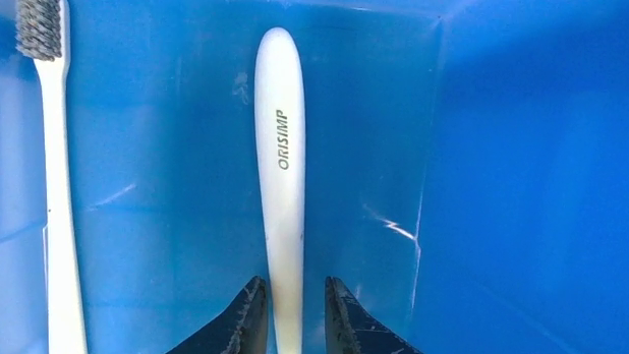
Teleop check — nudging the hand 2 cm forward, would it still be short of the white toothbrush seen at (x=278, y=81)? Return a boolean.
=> True
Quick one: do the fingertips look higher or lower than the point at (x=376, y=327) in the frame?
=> Higher
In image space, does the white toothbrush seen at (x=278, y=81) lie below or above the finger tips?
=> Above
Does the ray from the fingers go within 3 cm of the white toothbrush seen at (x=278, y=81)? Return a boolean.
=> False
